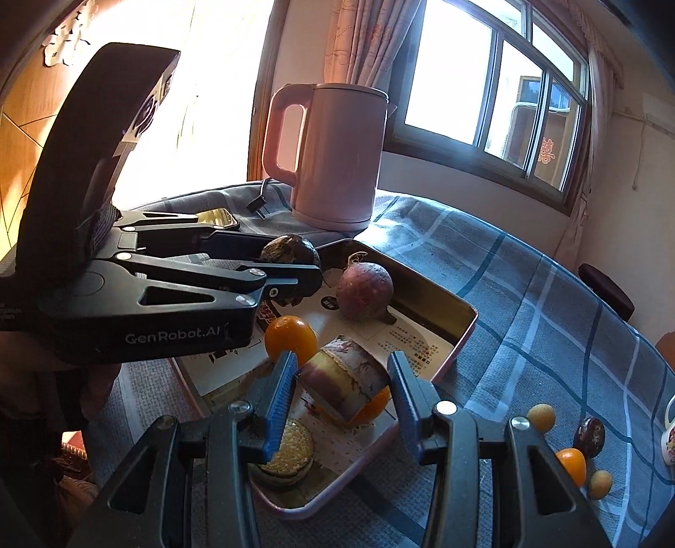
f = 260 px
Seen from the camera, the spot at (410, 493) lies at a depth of 112 mm.
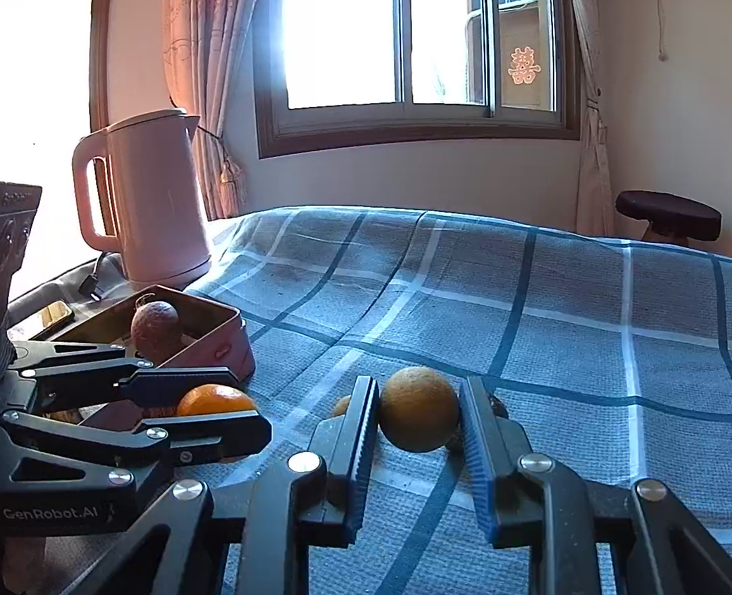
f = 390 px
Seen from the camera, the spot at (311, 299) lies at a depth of 403 mm.
